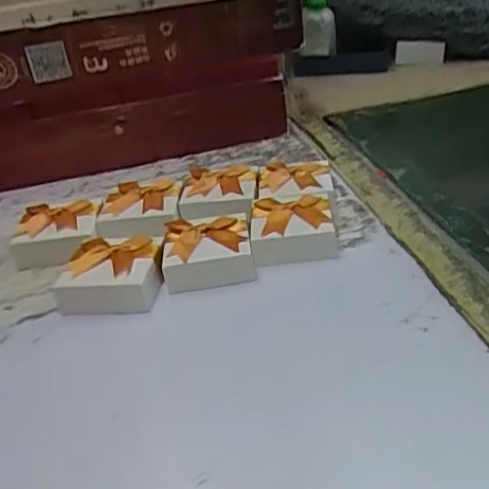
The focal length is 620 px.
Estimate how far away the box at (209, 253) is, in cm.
51.5
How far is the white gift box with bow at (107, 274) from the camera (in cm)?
50.3
